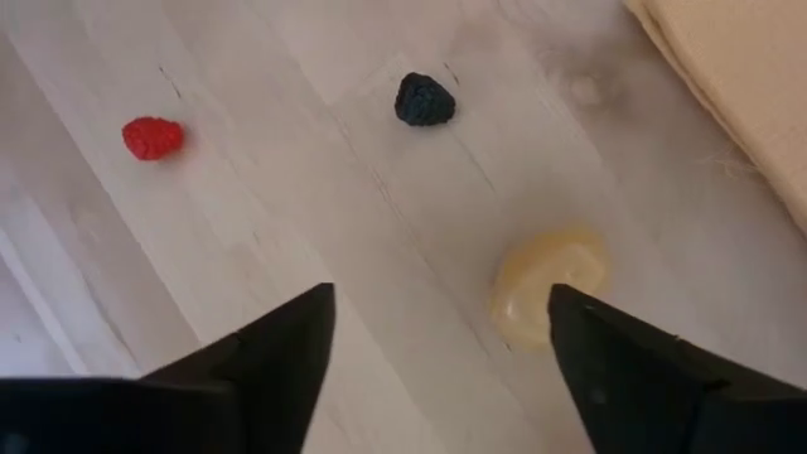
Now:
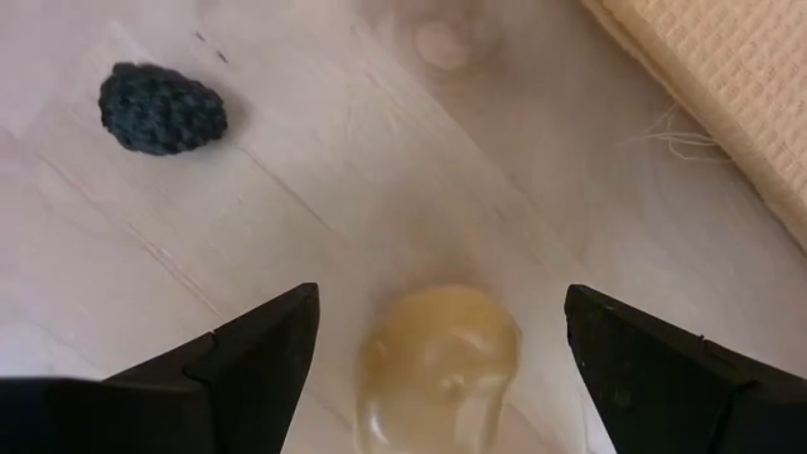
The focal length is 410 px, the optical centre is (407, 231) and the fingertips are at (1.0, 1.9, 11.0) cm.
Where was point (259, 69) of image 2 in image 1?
[475, 89]
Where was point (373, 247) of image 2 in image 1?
[517, 207]
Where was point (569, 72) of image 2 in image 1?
[665, 116]
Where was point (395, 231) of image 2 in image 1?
[533, 198]
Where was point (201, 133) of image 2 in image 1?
[439, 117]
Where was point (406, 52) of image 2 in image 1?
[564, 91]
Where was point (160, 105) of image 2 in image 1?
[430, 97]
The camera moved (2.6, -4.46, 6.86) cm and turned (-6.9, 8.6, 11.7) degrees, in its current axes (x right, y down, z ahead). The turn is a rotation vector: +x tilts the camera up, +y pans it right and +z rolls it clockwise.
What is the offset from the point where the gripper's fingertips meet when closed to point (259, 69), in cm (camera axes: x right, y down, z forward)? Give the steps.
Same point in image 1: (475, 89)
Lens distortion: small
With the camera's turn undone = (475, 89) rotated by (6.9, -8.6, -11.7) degrees = (379, 28)
Parallax in x = 379 - 259 = 120 px
Pixels from centre = 379 - 407 = -28 px
Depth = (focal length × move right - pixels from centre × move ahead) / parallax = (410 × 2.6 - (-28) × 6.86) / 120 = (1066 - (-192.08)) / 120 = 1258.08 / 120 = 10.5 cm
Right of the camera = (x - centre x) × depth / focal length = (259 - 407) × 10.5 / 410 = -3.8 cm
Down from the camera = (y - centre y) × depth / focal length = (69 - 231) × 10.5 / 410 = -4.1 cm
From the fingertips = (right, down, depth) - fingertips = (-3.8, -4.1, 10.5) - (1.0, 1.9, 11.0) = (-4.8, -6.0, -0.5) cm
If I closed now, would that point be between the fingertips? no
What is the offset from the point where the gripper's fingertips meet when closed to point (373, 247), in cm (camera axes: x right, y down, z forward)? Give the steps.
Same point in image 1: (517, 207)
Lens distortion: small
With the camera's turn undone = (517, 207) rotated by (6.9, -8.6, -11.7) degrees = (443, 143)
Parallax in y = 143 - 247 = -104 px
Pixels from centre = 143 - 231 = -88 px
Depth = (focal length × move down - pixels from centre × move ahead) / parallax = (410 × (-4.46) - (-88) × 6.86) / (-104) = (-1828.6 - (-603.68)) / (-104) = -1224.92 / (-104) = 11.8 cm
Right of the camera = (x - centre x) × depth / focal length = (373 - 407) × 11.8 / 410 = -1.0 cm
Down from the camera = (y - centre y) × depth / focal length = (247 - 231) × 11.8 / 410 = 0.5 cm
From the fingertips = (right, down, depth) - fingertips = (-1.0, 0.5, 11.8) - (1.0, 1.9, 11.0) = (-2.0, -1.4, 0.8) cm
If I closed now, would that point be between the fingertips? maybe
